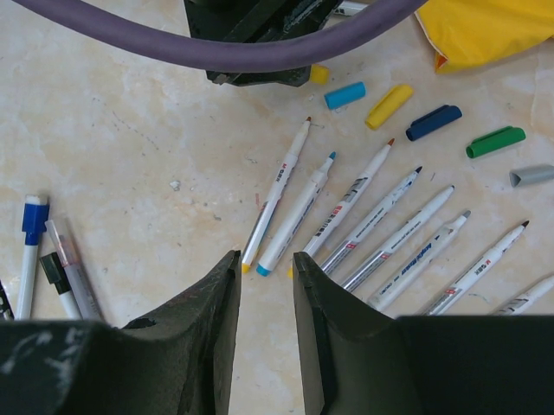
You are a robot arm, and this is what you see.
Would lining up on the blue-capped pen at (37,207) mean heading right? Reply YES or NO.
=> NO
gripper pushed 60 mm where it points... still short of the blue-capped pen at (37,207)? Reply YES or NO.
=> YES
